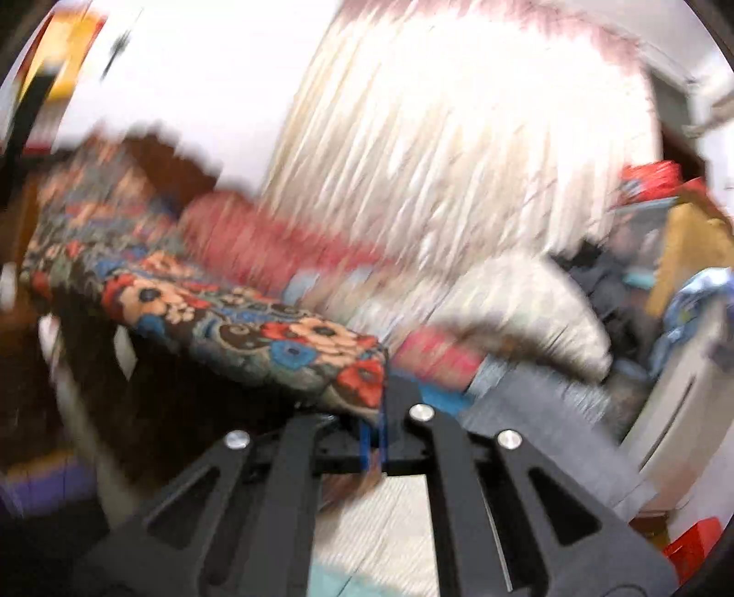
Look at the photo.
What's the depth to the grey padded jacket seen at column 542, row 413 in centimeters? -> Looks like 49 cm.
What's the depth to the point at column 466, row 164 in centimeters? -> Looks like 134 cm.
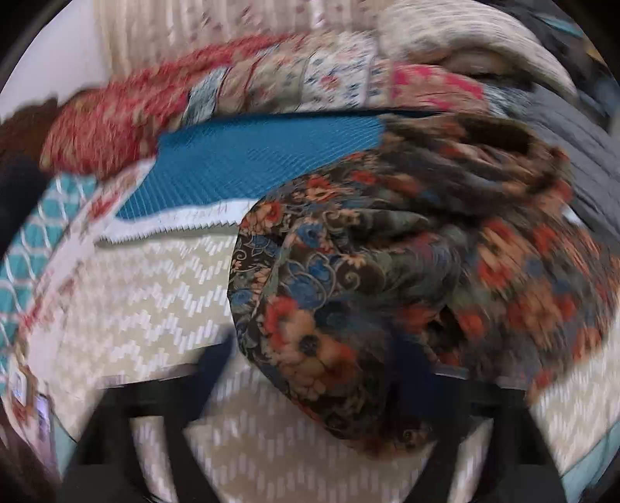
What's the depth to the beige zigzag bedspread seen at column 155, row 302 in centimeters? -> Looks like 17 cm.
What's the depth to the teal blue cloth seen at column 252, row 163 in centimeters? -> Looks like 31 cm.
